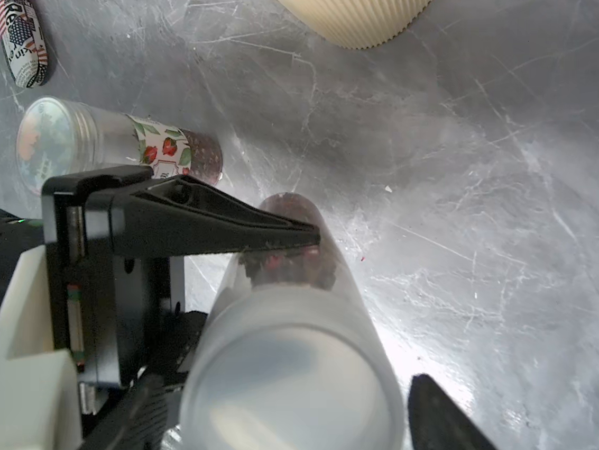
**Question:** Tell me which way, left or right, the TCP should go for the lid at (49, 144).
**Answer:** left

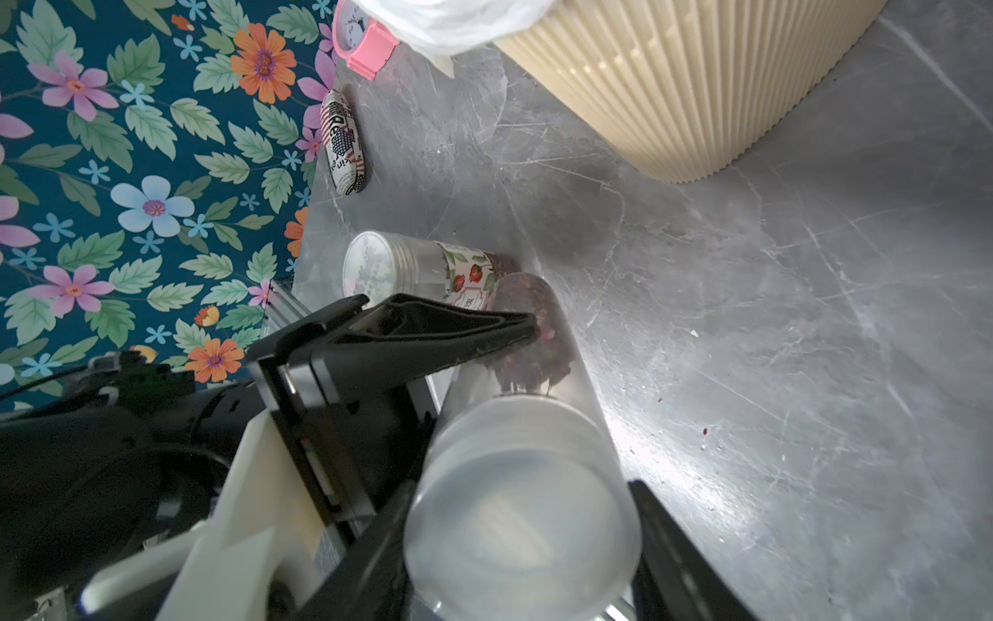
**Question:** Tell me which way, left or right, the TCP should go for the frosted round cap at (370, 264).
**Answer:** left

